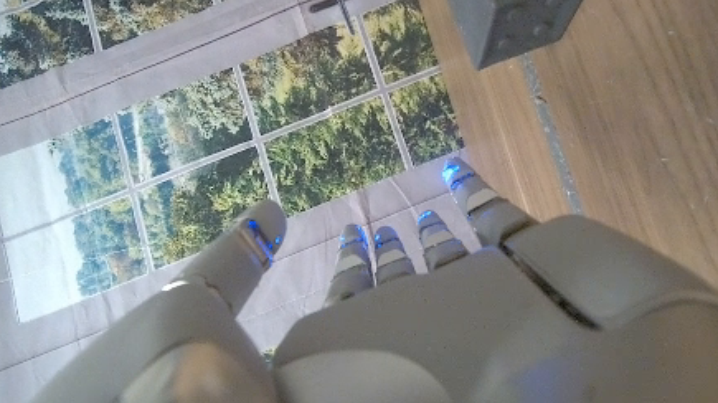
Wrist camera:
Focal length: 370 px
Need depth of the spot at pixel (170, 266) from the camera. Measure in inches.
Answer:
21.2 inches
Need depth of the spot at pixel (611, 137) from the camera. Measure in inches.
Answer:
7.5 inches
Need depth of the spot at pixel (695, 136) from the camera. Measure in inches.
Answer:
5.4 inches
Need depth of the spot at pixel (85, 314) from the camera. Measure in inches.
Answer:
21.4 inches
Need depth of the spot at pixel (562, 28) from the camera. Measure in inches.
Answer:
7.8 inches
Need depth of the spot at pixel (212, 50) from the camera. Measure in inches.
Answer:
22.2 inches
